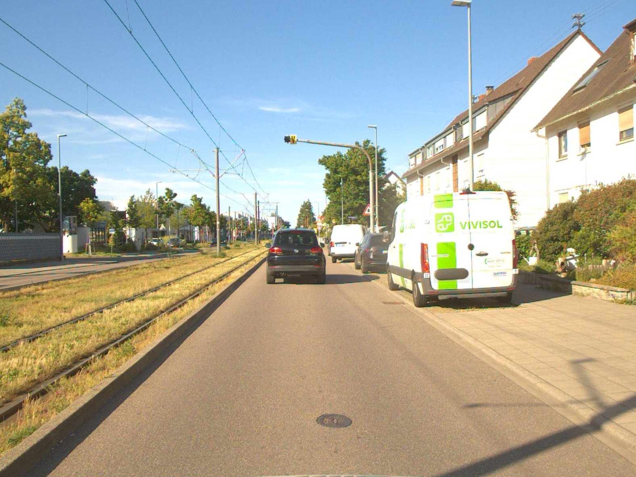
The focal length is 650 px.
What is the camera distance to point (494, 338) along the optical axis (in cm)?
945

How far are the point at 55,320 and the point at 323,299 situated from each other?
6064 millimetres

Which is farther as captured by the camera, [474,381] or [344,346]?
[344,346]

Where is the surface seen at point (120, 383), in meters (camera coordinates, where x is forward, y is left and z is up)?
(6.33, 1.93, -1.35)

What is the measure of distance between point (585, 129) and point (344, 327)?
797 inches

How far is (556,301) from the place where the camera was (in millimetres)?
12954

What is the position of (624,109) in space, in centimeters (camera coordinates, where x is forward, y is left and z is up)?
(2408, -1132, 453)

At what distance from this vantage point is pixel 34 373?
7340 mm

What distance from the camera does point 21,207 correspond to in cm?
6435

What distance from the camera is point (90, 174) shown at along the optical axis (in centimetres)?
7207

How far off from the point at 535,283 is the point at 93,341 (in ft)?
40.3

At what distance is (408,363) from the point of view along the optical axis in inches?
309

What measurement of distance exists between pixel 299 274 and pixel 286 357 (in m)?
11.1

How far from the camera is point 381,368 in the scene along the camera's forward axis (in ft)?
24.9

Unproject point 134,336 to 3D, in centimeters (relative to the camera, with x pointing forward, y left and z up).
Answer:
(1006, 285, -146)

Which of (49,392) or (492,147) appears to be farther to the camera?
(492,147)

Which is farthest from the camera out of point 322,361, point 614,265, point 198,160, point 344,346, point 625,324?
point 198,160

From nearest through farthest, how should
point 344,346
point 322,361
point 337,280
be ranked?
point 322,361 → point 344,346 → point 337,280

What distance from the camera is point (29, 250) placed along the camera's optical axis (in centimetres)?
4180

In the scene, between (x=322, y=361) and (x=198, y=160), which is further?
(x=198, y=160)

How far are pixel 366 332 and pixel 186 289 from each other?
9.35m

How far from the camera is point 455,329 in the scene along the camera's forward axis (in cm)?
1055

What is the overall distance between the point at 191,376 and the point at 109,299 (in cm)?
949
